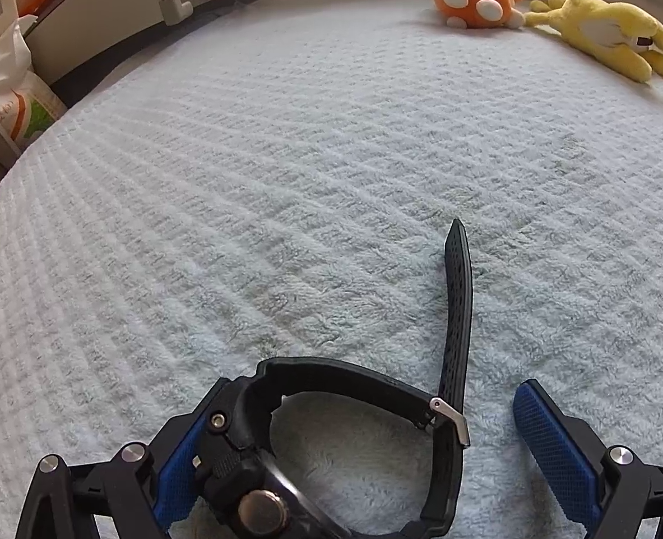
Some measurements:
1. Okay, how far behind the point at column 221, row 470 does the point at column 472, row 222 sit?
0.077 m
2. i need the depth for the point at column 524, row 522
0.070 m
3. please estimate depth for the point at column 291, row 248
0.147 m
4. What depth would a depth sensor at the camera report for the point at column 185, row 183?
0.195 m
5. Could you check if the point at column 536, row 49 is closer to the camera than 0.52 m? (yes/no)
Yes
